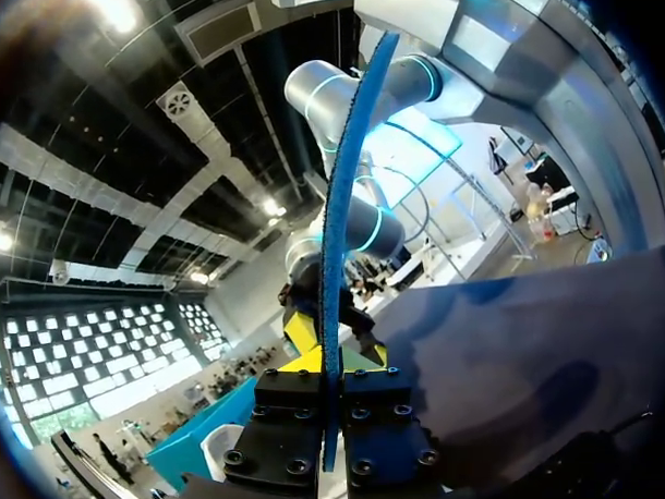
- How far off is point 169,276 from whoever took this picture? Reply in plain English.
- From the lens, point 169,276 is about 239.4in away.
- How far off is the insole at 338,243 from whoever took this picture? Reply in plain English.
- From the lens, the insole at 338,243 is about 2.9in away.
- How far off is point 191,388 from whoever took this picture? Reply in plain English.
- From the lens, point 191,388 is about 203.7in away.
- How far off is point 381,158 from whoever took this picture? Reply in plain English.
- From the lens, point 381,158 is about 74.8in away.
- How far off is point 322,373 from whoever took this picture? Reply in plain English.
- From the lens, point 322,373 is about 3.2in away.
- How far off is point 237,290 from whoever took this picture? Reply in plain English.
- From the lens, point 237,290 is about 287.9in away.
